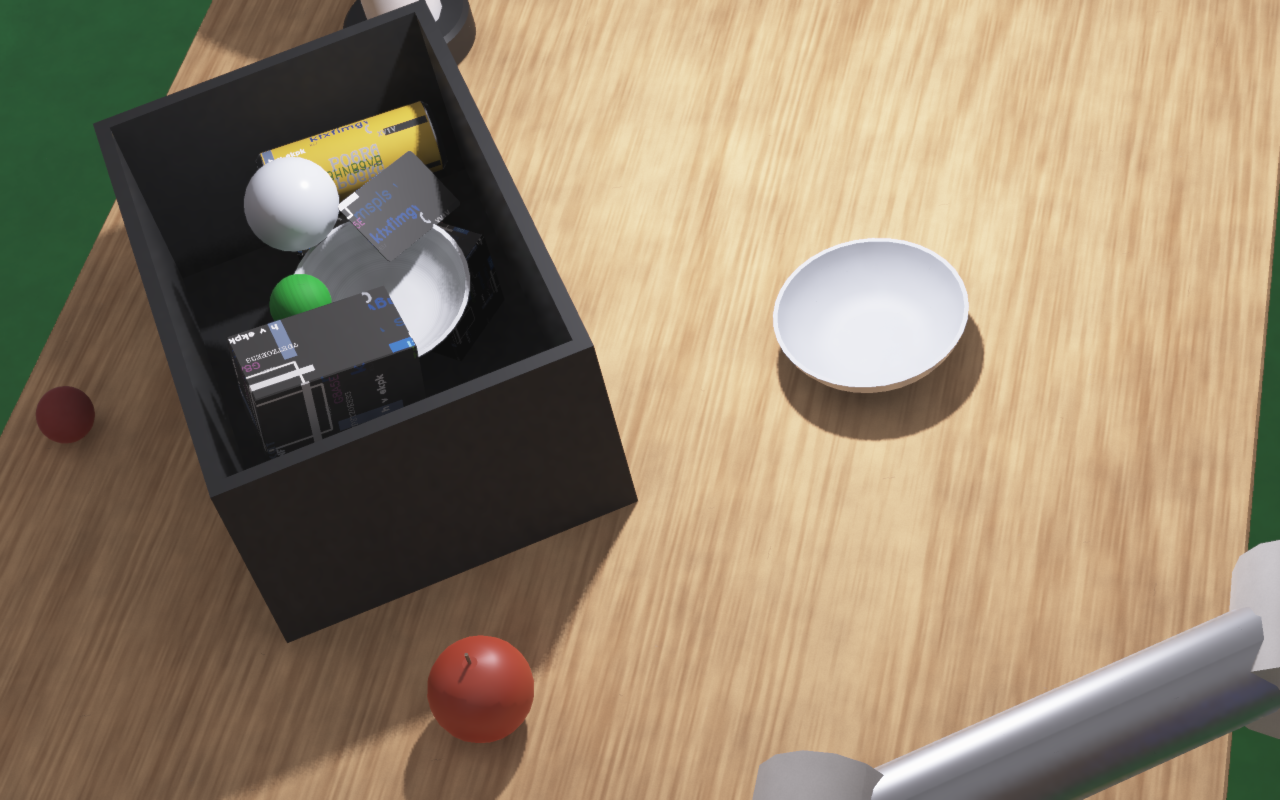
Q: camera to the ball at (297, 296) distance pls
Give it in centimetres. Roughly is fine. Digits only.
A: 158
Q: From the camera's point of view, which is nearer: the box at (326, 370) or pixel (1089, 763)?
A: pixel (1089, 763)
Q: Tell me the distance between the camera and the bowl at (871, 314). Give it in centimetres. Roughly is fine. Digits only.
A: 167
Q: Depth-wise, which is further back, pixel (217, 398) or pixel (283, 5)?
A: pixel (283, 5)
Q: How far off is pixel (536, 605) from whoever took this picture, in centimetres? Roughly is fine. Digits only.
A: 156
